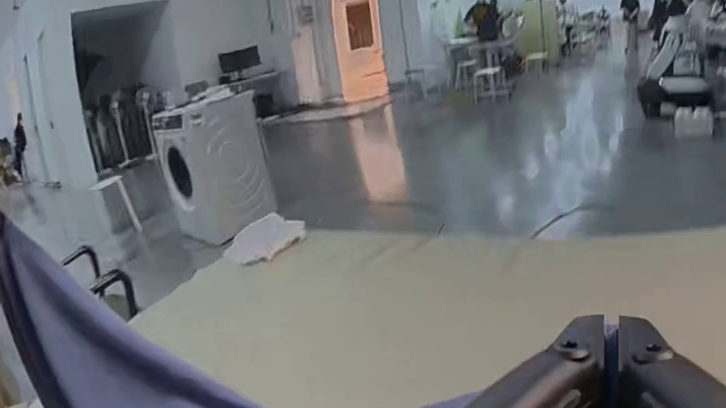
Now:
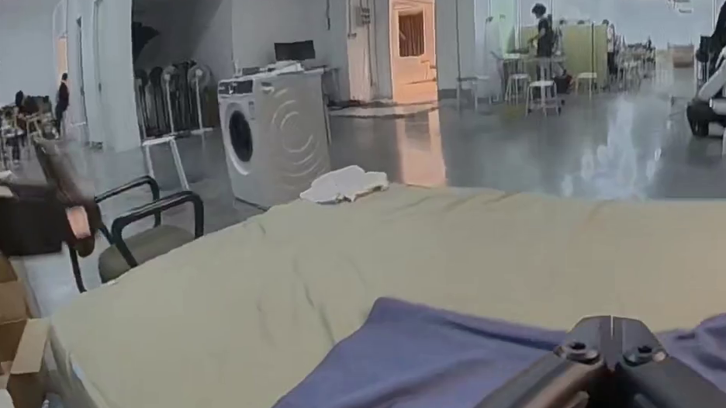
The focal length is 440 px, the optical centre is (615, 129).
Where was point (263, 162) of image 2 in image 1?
[204, 197]
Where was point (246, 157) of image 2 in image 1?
[187, 193]
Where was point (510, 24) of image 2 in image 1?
[456, 7]
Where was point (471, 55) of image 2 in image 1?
[418, 44]
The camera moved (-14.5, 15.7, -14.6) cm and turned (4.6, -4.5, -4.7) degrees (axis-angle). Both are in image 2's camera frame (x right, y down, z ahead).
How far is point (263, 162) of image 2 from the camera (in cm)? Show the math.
Match in image 1: (204, 197)
Lens distortion: too large to triangulate
Depth by eye ≈ 211.7 cm
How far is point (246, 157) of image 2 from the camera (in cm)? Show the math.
Match in image 1: (187, 193)
Lens distortion: too large to triangulate
Depth by eye ≈ 216.3 cm
